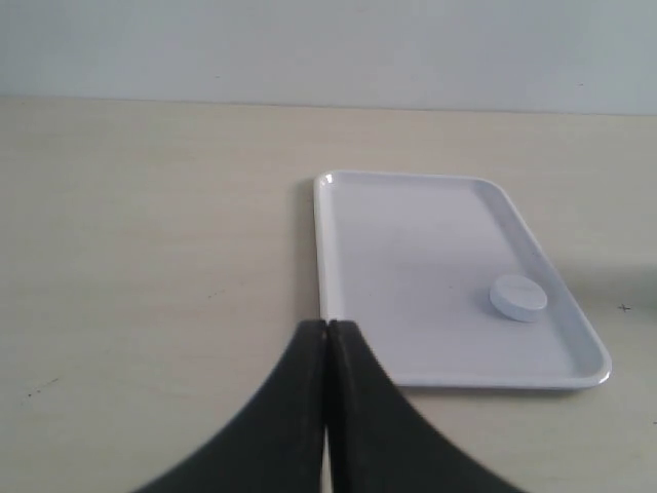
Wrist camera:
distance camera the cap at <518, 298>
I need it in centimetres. Estimated at 36.9 cm.
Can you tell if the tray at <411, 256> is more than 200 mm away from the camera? yes
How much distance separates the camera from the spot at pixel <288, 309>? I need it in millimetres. It's 355 mm away.
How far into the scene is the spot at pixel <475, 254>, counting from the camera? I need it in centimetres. Looks like 42.8 cm.
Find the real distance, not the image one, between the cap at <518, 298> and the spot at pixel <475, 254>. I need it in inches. 2.7 in
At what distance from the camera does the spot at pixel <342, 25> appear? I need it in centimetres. 59.4 cm.
